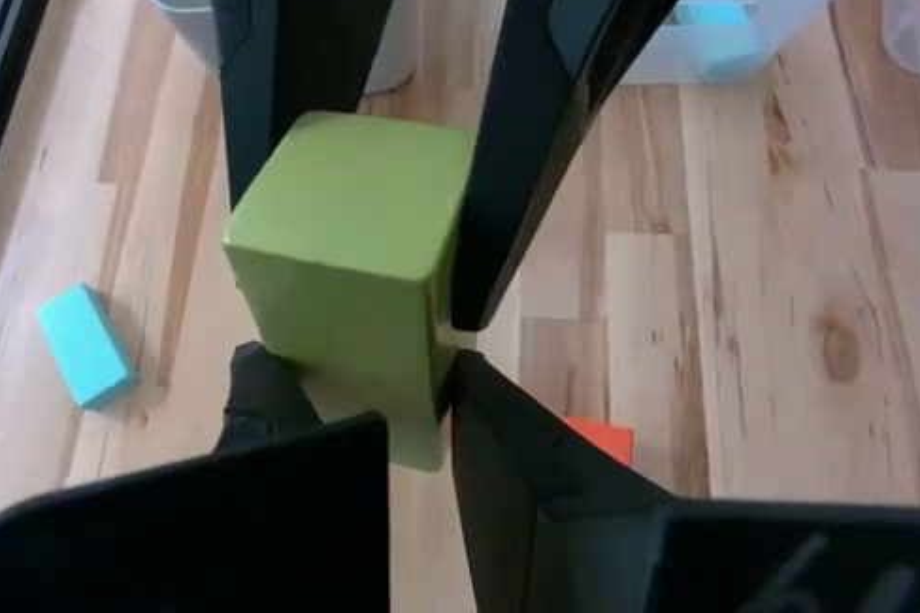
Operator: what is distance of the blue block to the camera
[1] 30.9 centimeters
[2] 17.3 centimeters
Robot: 1
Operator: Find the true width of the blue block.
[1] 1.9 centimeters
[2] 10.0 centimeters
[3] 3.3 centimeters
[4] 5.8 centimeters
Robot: 3
